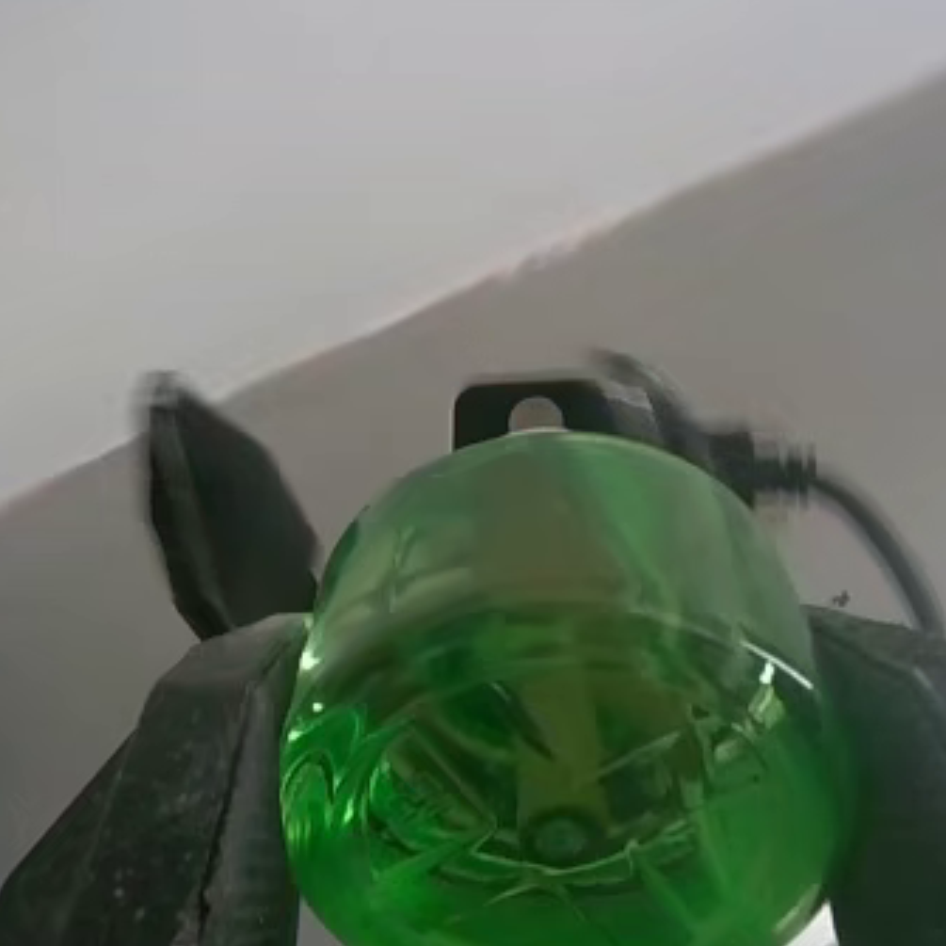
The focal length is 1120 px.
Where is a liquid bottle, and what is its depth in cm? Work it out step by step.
Location: (543, 707)
Endpoints: (286, 721), (828, 721)
Size in the image = 828 - 286 = 542 px
Real size ≈ 3.9 cm
Depth = focal length * real size / size in the image = 1120 * 3.9 / 542 = 8.1 cm
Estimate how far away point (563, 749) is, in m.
0.08
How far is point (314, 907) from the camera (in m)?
0.09
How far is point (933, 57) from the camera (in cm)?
70.4
